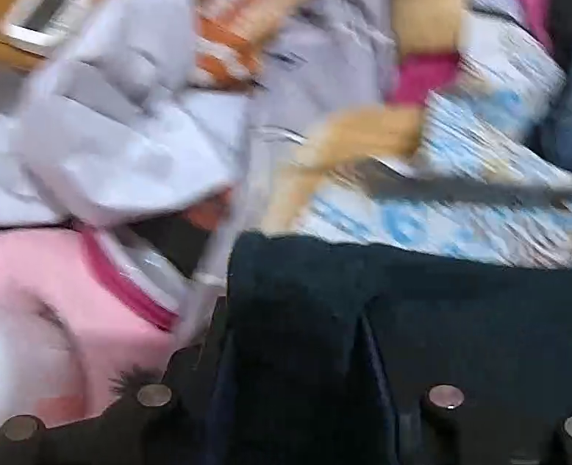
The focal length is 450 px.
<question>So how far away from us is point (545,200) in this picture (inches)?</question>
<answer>6.6 inches.</answer>
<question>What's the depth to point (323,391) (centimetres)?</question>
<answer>Point (323,391) sits about 10.3 centimetres away.</answer>
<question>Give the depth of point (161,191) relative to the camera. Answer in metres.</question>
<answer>0.219 metres.</answer>
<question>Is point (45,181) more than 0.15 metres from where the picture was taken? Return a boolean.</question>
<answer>True</answer>
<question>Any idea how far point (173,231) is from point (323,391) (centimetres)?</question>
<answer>Straight line: 15.0 centimetres.</answer>
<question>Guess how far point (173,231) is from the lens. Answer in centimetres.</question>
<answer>That's 23.2 centimetres.</answer>
